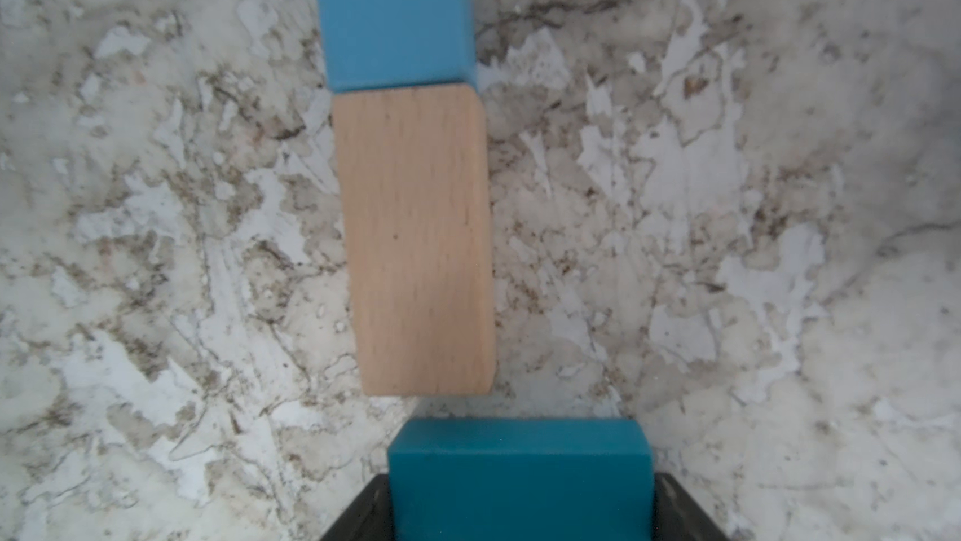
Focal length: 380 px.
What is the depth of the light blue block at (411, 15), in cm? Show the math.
Physical span ~ 3.0 cm
Endpoints: (319, 20), (471, 13)
Span in the image = sqrt((471 - 319)**2 + (20 - 13)**2) = 152 px
Depth = focal length * physical span / span in the image = 380 * 3.0 / 152 = 7.5 cm
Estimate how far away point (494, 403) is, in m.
0.097
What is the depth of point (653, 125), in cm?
8.4
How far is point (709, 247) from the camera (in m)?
0.088
